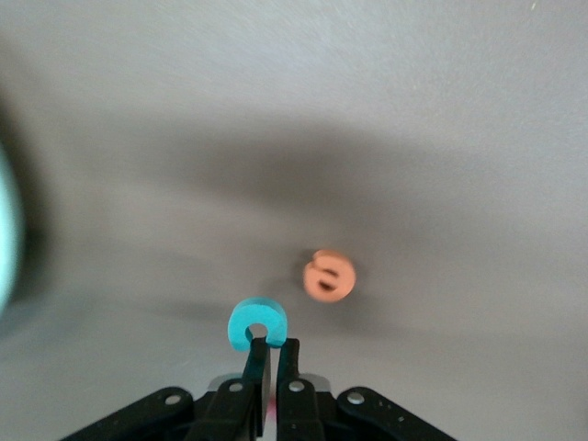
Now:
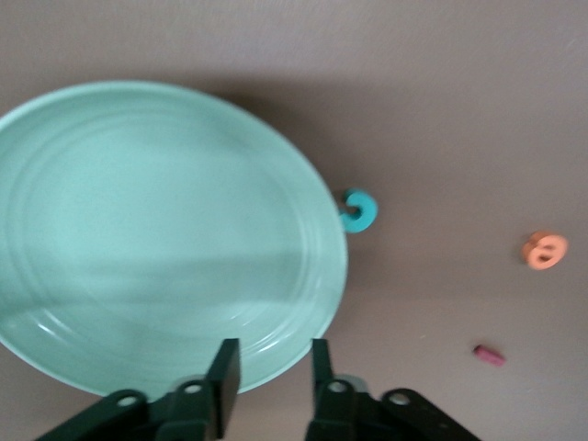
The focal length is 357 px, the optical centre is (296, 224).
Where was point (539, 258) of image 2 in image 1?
[321, 285]
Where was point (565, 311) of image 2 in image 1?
[375, 370]
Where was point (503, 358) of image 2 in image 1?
hidden
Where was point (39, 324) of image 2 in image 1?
out of view
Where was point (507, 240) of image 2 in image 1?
[282, 253]
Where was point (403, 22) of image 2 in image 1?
out of view
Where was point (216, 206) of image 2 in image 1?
out of view
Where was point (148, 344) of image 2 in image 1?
out of view
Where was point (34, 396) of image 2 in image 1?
out of view
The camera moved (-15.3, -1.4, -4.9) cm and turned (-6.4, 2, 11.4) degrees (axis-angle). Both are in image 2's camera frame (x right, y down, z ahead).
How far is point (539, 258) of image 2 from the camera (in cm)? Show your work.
In image 1: (321, 285)
Lens distortion: small
Without the rotation = (321, 285) rotated by (6.4, -2, -11.4) degrees = (316, 240)
Disparity in x = 316 - 539 = -223 px
Pixels from centre = 316 - 296 = 20 px
Depth = (focal length * move right - pixels from centre * move ahead) / disparity = (357 * (-15.3) - 20 * (-4.9)) / (-223) = (-5462.1 - (-98)) / (-223) = -5364.1 / (-223) = 24.1 cm
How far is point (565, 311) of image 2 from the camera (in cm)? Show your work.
In image 1: (375, 370)
Lens distortion: small
Without the rotation = (375, 370) rotated by (6.4, -2, -11.4) degrees = (382, 308)
Disparity in x = 382 - 565 = -183 px
Pixels from centre = 382 - 296 = 86 px
Depth = (focal length * move right - pixels from centre * move ahead) / disparity = (357 * (-15.3) - 86 * (-4.9)) / (-183) = (-5462.1 - (-421.4)) / (-183) = -5040.7 / (-183) = 27.5 cm
